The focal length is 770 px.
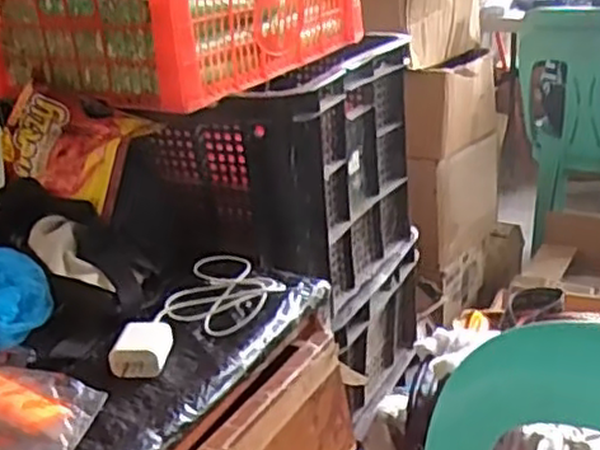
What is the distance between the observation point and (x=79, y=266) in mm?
746

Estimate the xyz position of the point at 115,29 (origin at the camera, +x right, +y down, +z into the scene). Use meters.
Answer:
(-0.198, -0.209, 0.817)

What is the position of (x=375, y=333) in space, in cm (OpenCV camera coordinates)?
(10.2, 14.6, 104.1)

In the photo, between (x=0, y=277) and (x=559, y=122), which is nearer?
(x=0, y=277)

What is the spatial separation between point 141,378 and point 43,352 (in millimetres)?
102

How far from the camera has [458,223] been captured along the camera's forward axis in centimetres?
172.1

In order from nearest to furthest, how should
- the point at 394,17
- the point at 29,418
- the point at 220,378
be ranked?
the point at 29,418 < the point at 220,378 < the point at 394,17

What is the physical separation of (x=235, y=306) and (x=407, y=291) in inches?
17.64

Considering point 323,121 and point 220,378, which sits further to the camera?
point 323,121

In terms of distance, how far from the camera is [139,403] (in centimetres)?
61.7

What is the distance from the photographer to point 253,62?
906 millimetres

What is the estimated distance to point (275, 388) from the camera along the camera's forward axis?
0.67 metres

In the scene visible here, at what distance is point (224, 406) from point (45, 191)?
343mm

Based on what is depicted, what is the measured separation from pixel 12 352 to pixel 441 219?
3.776 ft

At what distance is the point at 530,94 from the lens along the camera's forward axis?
216.1 cm

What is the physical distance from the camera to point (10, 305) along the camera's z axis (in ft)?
2.26

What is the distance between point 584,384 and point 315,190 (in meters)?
0.35

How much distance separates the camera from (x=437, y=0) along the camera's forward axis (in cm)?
162.7

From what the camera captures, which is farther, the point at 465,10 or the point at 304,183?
the point at 465,10

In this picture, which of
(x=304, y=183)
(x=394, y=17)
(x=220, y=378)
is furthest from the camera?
(x=394, y=17)

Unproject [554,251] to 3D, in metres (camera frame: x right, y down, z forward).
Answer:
(0.699, 0.071, 2.114)

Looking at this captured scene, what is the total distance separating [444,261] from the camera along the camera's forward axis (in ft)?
5.63

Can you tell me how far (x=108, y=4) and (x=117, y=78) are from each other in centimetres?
7.9
